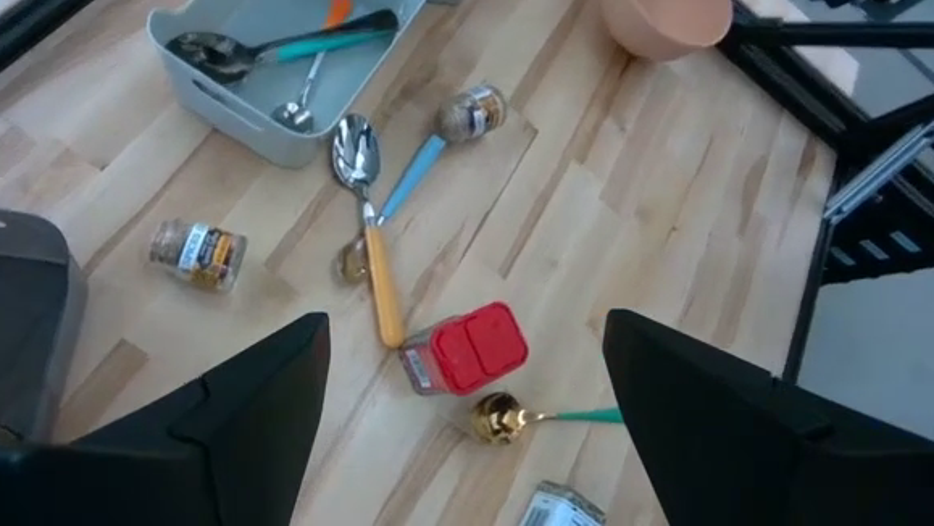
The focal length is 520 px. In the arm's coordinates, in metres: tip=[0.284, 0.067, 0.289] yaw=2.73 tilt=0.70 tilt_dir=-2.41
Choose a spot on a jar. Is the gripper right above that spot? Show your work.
Jar: at (194, 249)
Going straight down, the gripper lands at: (302, 374)
Error right in the picture: about -0.080 m
Error up in the picture: about 0.079 m
Picture right, in the arm's axes = (cos(yaw), sin(yaw)) = (cos(2.73), sin(2.73)) = (-0.916, 0.400)
Picture up, in the arm's axes = (-sin(yaw), cos(yaw)) = (-0.400, -0.916)
Move = error right * picture right + error up * picture up = -0.080 * (-0.916, 0.400) + 0.079 * (-0.400, -0.916) = (0.042, -0.104) m
Goal = tip + move = (0.284, 0.067) + (0.042, -0.104) = (0.326, -0.037) m
Length of the move = sqrt(0.042^2 + (-0.104)^2) = 0.112 m
Lined up (within 0.02 m)? 0.112 >= 0.02, so no
